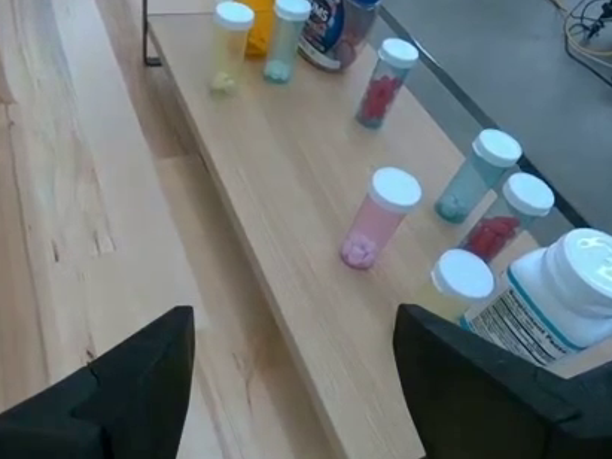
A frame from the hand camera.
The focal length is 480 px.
The big white bottle at (563, 297) closer than 13 cm to the lens? Yes or no?
No.
What distance is the spot at (176, 230) from the camera at? [cm] Use a full sentence.
The camera sees the spot at (176, 230) at a depth of 33.2 cm.
depth from camera for the spot at (556, 227)
[cm] Use a full sentence.
The camera sees the spot at (556, 227) at a depth of 183.9 cm.
Give an estimate of the distance between the spot at (265, 102) and the big white bottle at (563, 297). [cm] Use a full sentence.
The distance separating the spot at (265, 102) and the big white bottle at (563, 297) is roughly 24.4 cm.
distance camera the spot at (134, 215)
[cm] Use a full sentence.
The depth at the spot at (134, 215) is 33.1 cm.
Find the distance between the spot at (265, 102) and the camera. [cm] Use a full sentence.
The distance between the lens and the spot at (265, 102) is 37.4 cm.
please estimate depth for the spot at (579, 201)
[cm] Use a full sentence.
The spot at (579, 201) is at a depth of 196.6 cm.
